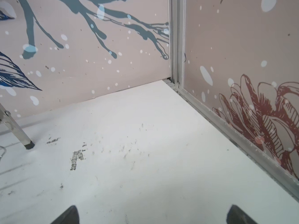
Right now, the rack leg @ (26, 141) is thirty-five centimetres from the gripper tips.
